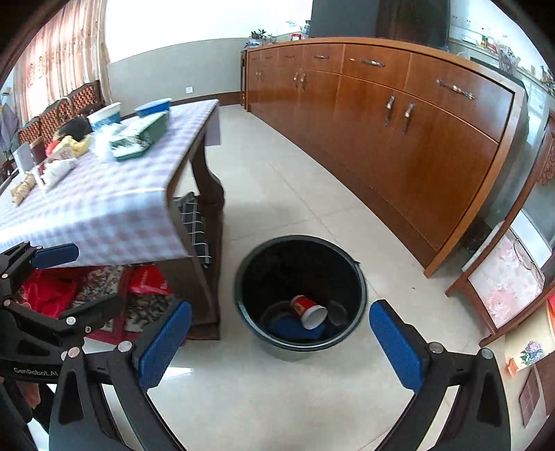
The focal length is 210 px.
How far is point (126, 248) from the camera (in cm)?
22.0
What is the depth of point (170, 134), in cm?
29.9
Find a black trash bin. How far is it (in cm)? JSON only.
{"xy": [284, 268], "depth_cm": 50.2}
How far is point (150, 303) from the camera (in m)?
0.457
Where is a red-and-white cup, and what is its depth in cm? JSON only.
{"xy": [311, 314], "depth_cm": 50.3}
